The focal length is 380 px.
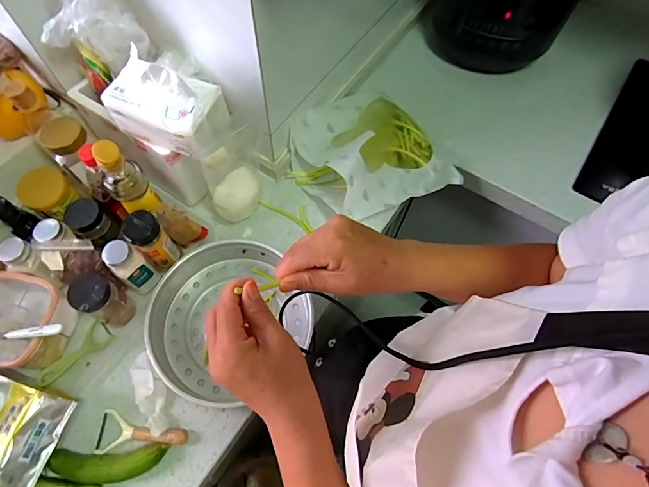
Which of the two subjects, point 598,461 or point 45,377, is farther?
point 45,377

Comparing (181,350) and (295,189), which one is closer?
(181,350)

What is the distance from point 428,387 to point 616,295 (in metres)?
0.144

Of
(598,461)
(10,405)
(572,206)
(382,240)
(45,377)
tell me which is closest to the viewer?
(598,461)

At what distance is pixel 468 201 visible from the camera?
3.100ft

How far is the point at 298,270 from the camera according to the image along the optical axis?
12.90 inches

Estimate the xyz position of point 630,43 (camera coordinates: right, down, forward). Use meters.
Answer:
(0.718, -0.472, 0.959)

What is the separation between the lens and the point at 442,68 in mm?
930

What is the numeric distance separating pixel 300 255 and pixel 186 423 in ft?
1.337

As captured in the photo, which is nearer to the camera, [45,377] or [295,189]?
[45,377]

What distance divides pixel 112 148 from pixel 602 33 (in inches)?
44.09

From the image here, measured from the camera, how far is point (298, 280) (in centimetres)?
33.4

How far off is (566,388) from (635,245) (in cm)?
10.1

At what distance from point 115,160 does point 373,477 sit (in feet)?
1.577

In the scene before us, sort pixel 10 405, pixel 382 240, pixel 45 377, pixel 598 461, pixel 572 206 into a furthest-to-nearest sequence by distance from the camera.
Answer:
pixel 572 206, pixel 45 377, pixel 10 405, pixel 382 240, pixel 598 461

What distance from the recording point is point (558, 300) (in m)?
0.274

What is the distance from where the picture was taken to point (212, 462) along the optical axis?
1.785 feet

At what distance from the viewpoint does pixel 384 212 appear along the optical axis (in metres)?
0.699

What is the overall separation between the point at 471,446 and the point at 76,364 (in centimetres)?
61.4

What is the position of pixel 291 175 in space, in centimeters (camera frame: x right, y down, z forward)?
(-6.8, -13.7, 76.5)

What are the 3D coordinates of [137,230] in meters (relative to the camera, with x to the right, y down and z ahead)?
(-0.284, -0.020, 0.552)

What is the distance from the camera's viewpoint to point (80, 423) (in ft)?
1.836

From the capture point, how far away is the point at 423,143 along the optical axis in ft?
2.477
